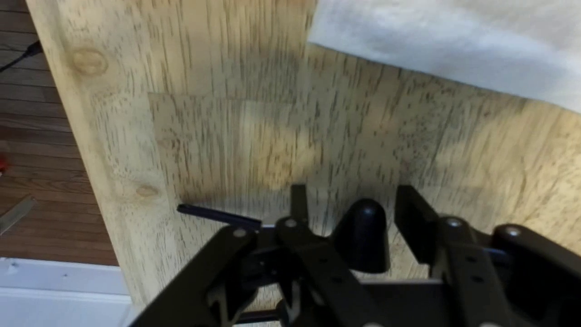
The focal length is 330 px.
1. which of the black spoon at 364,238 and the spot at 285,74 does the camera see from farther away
the black spoon at 364,238
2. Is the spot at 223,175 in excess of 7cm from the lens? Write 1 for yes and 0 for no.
1
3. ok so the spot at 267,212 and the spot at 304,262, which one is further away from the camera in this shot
the spot at 267,212
